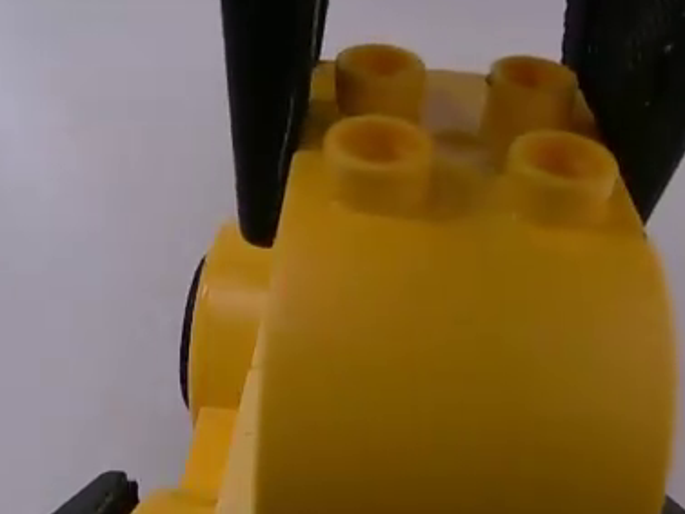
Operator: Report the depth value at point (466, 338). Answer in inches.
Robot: approx. 2.2 inches
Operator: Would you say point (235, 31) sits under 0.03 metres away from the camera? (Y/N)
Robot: N
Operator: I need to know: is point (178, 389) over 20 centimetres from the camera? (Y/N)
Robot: N
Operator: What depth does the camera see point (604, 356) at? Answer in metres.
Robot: approx. 0.056 metres
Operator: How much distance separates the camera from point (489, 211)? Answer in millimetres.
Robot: approx. 63 millimetres
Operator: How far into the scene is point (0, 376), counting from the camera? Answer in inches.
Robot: approx. 5.0 inches
